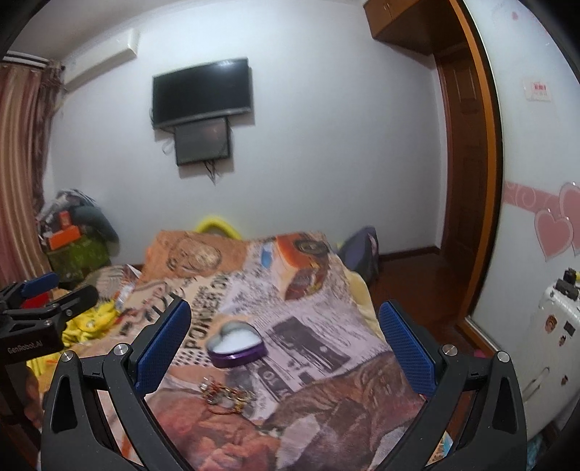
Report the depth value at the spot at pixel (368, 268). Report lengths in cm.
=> Its depth is about 151.0 cm.
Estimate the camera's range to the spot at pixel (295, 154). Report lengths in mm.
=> Estimated at 1536 mm.
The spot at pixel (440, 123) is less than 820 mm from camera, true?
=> No
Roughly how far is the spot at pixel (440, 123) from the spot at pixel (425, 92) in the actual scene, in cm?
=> That's roughly 32.6 cm.
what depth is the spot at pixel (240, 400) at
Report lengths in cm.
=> About 25.9 cm from the camera.
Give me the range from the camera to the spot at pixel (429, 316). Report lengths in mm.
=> That's 1169 mm.
